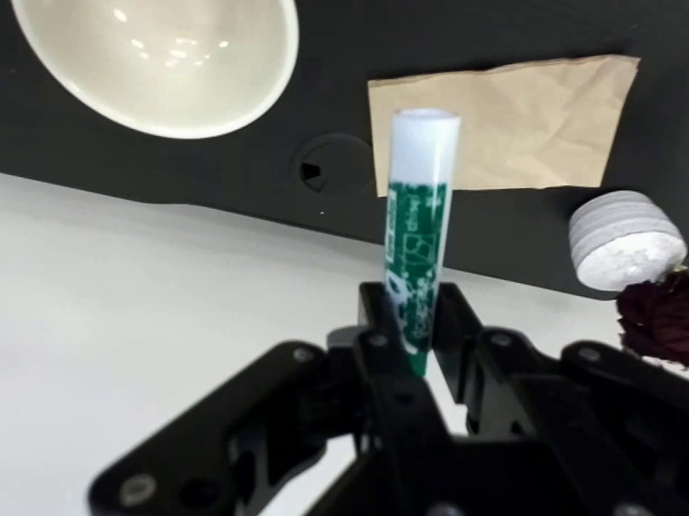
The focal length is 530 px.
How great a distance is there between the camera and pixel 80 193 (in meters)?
0.517

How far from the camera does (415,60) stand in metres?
0.328

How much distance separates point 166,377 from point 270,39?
34.0 centimetres

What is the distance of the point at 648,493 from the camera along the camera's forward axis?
76mm

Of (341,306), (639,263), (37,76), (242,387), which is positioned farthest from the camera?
(341,306)

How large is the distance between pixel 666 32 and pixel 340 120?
0.199 metres

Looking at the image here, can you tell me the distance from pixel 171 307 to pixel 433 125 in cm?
43.3

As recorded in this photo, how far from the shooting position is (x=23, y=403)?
0.440m

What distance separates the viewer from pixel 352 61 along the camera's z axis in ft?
1.074

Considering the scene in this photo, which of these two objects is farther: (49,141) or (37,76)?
(49,141)

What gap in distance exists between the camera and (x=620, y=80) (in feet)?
1.129

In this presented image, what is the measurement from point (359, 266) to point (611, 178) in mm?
261

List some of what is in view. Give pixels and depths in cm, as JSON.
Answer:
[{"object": "green-and-white cylindrical marker pen", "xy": [420, 223], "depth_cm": 14.4}]

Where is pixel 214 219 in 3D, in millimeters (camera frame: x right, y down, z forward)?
(-138, -41, 553)

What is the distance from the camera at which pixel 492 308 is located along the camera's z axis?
55.6 centimetres

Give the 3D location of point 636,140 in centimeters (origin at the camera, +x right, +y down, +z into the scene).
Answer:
(20.6, -8.3, 38.7)

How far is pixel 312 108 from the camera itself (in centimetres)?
35.3

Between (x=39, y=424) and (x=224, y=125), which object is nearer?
(x=224, y=125)
